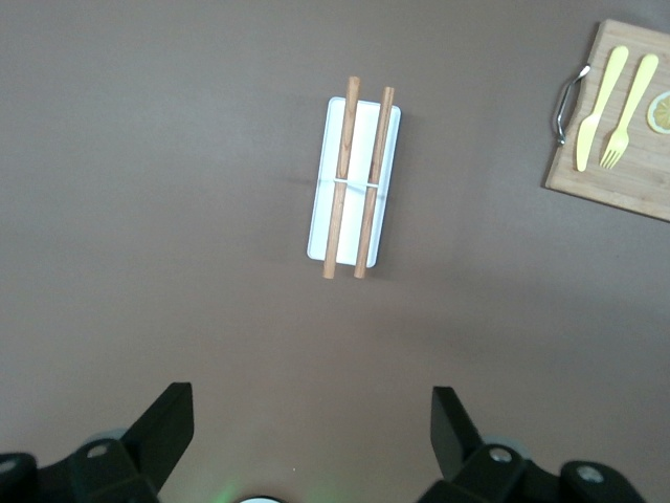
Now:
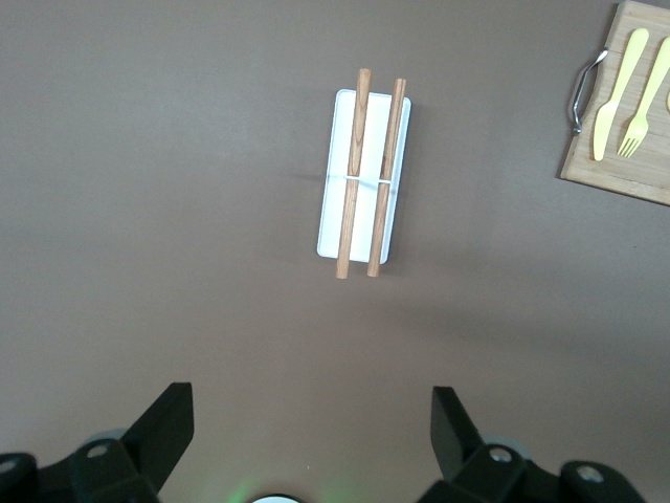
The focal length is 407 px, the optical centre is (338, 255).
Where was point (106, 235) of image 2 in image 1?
[101, 233]
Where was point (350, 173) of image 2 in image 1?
[338, 176]
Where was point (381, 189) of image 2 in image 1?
[369, 192]
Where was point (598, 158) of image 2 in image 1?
[581, 169]
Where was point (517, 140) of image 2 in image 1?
[503, 150]
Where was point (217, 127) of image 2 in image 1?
[212, 131]
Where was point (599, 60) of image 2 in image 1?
[582, 75]
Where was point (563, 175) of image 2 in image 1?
[548, 185]
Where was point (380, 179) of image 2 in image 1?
[368, 183]
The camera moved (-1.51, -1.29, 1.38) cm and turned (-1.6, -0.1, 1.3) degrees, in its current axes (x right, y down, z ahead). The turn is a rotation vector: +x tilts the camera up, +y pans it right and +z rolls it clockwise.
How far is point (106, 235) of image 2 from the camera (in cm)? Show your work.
In image 1: (101, 233)
Lens distortion: small
Without the rotation = (101, 233) rotated by (1.6, 0.1, -1.3) degrees = (101, 227)
Shift in y = 227 - 235 = -8 px, too small to triangulate
Estimated depth: about 61.9 cm
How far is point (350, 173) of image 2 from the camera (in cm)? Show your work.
In image 1: (338, 176)
Lens distortion: small
Without the rotation = (338, 176) rotated by (1.6, 0.1, -1.3) degrees = (337, 164)
Shift in x = 337 - 350 = -13 px
Pixels from centre = 337 - 338 = -1 px
Depth = (focal length * move right - pixels from centre * move ahead) / shift = (407 * (-1.51) - (-1) * 1.38) / (-13) = (-614.57 - (-1.38)) / (-13) = -613.19 / (-13) = 47.2 cm
